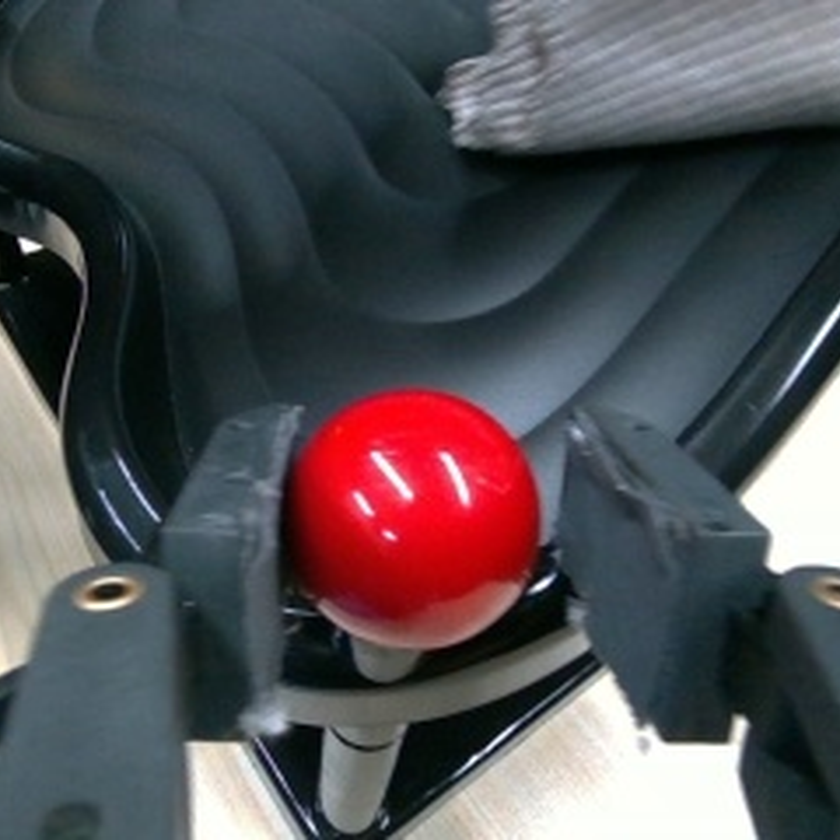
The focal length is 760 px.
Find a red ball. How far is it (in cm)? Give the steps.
Position in the image: (411, 498)
Endpoints: (413, 390), (413, 649)
Span in the image = 649 - 390 = 259 px
Real span ≈ 3.0 cm
Depth = focal length * real span / span in the image = 760 * 3.0 / 259 = 8.8 cm
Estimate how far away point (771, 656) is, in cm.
6.5
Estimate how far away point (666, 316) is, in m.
0.143
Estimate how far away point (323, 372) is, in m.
0.153
